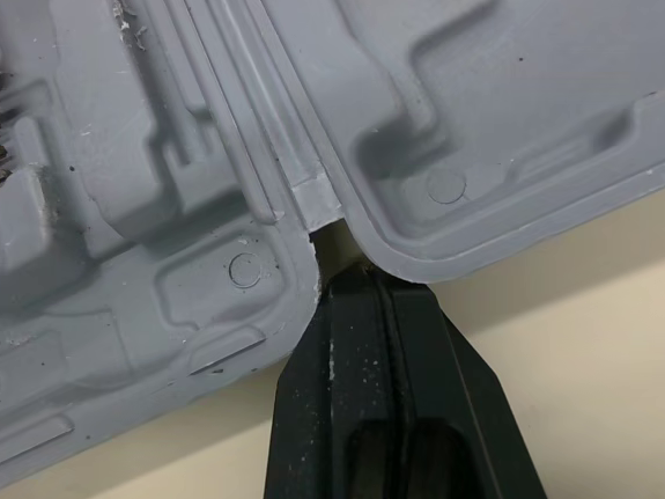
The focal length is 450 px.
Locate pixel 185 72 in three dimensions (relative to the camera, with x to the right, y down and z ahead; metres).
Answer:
(-0.033, -0.040, 0.100)

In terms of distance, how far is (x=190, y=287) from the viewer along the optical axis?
0.099 m

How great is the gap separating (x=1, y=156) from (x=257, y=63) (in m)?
0.068

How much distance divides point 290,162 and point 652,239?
0.073 m

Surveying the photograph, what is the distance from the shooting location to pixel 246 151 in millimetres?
90

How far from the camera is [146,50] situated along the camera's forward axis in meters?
0.103

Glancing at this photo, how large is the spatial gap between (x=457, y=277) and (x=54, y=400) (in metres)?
0.087

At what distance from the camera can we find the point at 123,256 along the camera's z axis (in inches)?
4.07

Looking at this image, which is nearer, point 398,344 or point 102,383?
point 398,344

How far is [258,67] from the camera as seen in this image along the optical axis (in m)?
0.094

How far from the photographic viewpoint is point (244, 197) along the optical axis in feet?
0.294

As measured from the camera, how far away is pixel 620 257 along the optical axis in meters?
0.088

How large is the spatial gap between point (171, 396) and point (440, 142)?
0.073 metres

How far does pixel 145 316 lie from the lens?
99 millimetres

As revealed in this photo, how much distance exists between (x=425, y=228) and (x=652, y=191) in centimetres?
3.9

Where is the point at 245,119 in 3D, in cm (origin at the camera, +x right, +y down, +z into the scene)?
(-1.8, -2.7, 9.2)

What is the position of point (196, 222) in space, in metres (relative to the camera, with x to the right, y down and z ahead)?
(-0.031, -0.006, 0.101)

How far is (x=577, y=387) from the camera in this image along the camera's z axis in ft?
0.287

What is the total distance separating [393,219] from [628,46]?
6.2cm

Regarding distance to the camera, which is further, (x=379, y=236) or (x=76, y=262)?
(x=76, y=262)
